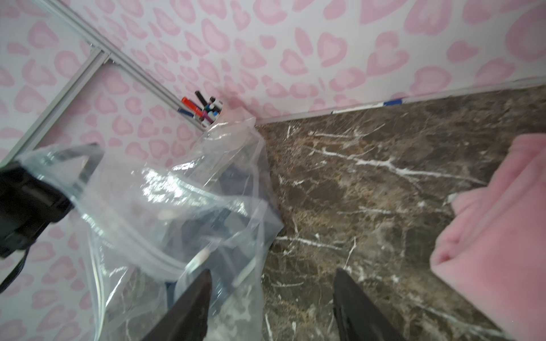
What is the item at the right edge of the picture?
A pink cloth

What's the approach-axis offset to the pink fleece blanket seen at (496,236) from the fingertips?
0.08m

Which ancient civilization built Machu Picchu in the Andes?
The Inca built Machu Picchu.

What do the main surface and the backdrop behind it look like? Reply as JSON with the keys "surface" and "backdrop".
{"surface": "dark brown with pale marble-like veins", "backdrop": "light pink with darker pink hearts"}

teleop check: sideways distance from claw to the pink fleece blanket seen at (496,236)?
0.22m right

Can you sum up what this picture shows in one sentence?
A tilted view from a gripper shows a brown marble-patterned surface with a pink cloth on the right, a blurry see-through object on the left, and a heart-patterned pink backdrop behind.

